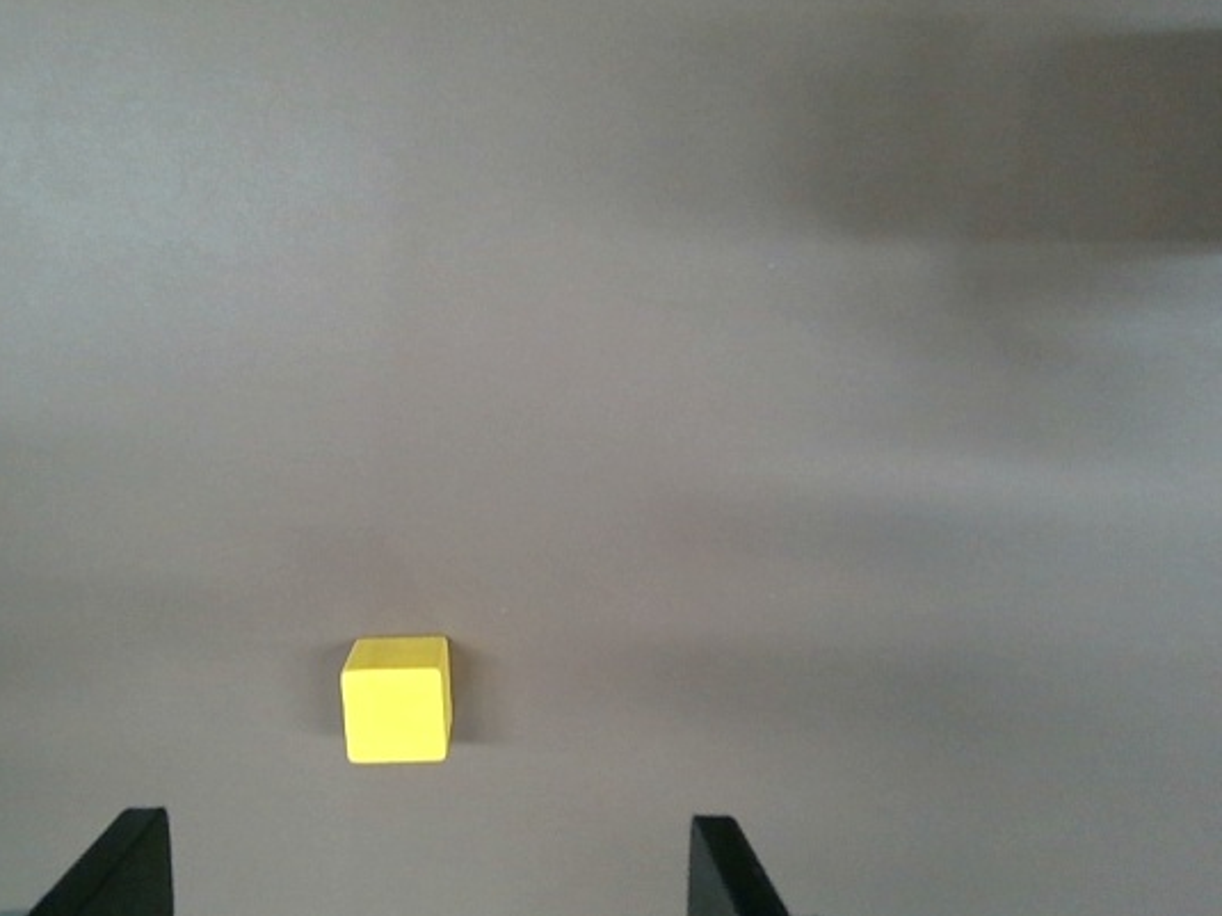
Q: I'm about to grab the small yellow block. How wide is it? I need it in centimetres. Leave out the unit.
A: 5.3
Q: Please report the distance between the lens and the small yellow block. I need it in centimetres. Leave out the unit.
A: 43.1
